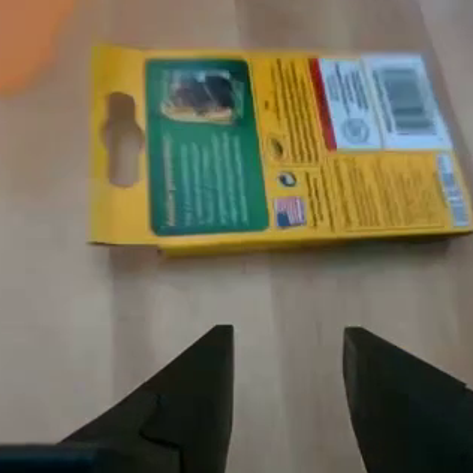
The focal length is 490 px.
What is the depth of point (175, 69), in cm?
15.4
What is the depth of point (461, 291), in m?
0.152
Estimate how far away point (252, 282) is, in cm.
14.4
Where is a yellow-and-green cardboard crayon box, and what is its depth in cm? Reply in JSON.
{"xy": [298, 156], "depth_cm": 14.8}
